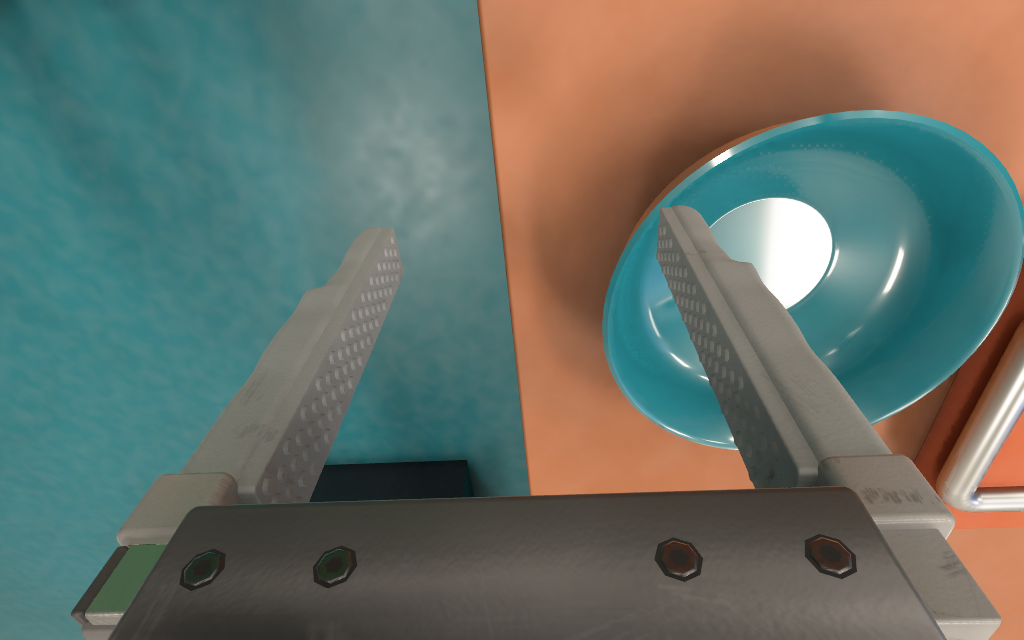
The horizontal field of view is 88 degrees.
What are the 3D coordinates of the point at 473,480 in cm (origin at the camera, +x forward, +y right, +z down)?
(152.2, -11.1, 46.2)

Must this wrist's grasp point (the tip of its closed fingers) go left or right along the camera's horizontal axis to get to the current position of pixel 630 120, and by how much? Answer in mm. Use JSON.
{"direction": "right", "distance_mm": 43}

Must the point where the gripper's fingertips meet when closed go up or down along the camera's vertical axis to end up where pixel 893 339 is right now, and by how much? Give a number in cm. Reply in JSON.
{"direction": "down", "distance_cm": 3.3}

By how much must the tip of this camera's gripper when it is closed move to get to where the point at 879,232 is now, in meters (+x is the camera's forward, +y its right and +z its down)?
(0.055, 0.150, -0.012)

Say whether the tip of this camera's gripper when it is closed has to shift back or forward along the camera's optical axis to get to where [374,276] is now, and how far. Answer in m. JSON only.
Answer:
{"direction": "back", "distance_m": 0.024}

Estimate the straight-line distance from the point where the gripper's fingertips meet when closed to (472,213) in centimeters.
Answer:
92.4

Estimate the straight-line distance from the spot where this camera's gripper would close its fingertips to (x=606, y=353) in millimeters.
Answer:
71

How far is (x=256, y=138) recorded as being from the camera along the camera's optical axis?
99.7cm

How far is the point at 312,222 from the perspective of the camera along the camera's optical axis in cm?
108.9

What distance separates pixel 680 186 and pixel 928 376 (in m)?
0.143

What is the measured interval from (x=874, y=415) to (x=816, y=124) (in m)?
0.139

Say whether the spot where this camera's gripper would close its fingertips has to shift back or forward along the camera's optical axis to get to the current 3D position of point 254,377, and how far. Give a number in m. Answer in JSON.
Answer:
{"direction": "back", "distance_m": 0.061}

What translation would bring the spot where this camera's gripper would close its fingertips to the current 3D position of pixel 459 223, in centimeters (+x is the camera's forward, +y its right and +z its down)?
(91.4, -11.2, -17.2)

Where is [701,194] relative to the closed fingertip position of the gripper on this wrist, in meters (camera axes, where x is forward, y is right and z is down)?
(0.048, 0.072, -0.026)

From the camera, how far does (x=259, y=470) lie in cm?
8.5

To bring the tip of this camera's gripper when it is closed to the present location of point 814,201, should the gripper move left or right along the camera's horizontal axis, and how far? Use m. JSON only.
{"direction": "right", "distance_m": 0.122}

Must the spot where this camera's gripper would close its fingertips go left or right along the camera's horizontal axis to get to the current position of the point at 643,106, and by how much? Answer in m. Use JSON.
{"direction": "right", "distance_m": 0.048}

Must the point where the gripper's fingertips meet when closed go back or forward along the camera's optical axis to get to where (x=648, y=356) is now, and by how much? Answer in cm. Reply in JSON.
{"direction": "forward", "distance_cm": 8.1}

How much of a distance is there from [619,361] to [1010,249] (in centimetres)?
14.1

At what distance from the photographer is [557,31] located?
7.72 inches
